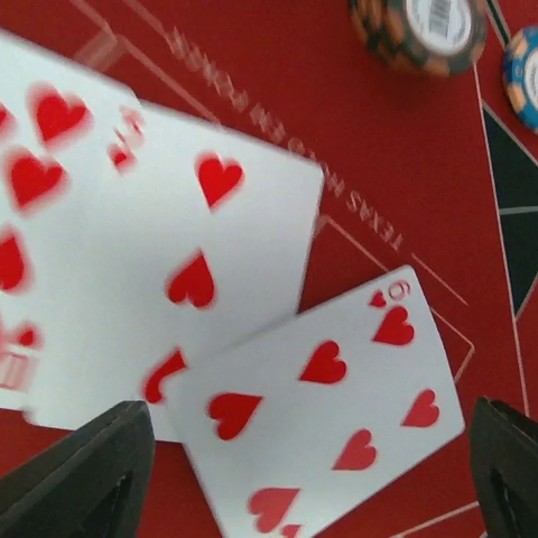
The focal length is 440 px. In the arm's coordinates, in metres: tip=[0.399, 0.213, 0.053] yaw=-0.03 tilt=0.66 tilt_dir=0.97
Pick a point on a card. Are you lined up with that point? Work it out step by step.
Card: at (307, 417)
Going straight down, the gripper lands at: (268, 400)
Offset right in the picture ≈ 0.012 m
Offset up in the picture ≈ -0.006 m
Picture right, in the arm's axes = (cos(yaw), sin(yaw)) = (cos(-0.03), sin(-0.03)) = (1.000, -0.030)
Picture up, in the arm's axes = (-sin(yaw), cos(yaw)) = (0.030, 1.000)
Move = offset right × picture right + offset up × picture up = 0.012 × (1.000, -0.030) + (-0.006) × (0.030, 1.000) = (0.012, -0.006) m
Goal = tip + move = (0.399, 0.213) + (0.012, -0.006) = (0.411, 0.207) m
Distance to move = √(0.012² + (-0.006)²) = 0.013 m
Lined up (within 0.02 m)? 0.013 < 0.02, so yes
